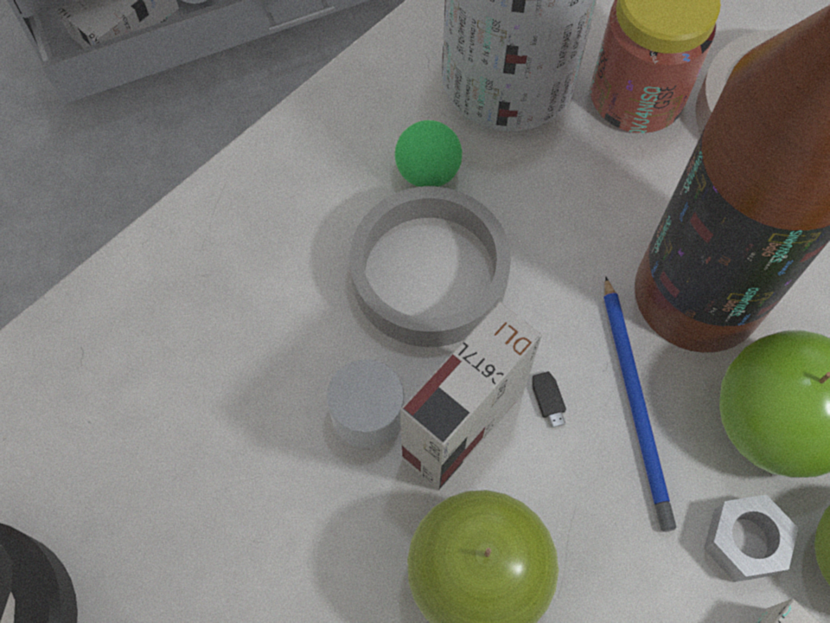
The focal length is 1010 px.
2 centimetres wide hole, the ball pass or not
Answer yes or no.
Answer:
no
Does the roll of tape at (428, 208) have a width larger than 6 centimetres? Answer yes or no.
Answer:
yes
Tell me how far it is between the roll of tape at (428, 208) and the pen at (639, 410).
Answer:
about 16.9 centimetres
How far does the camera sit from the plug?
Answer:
about 55.9 centimetres
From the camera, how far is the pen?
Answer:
about 55.3 centimetres
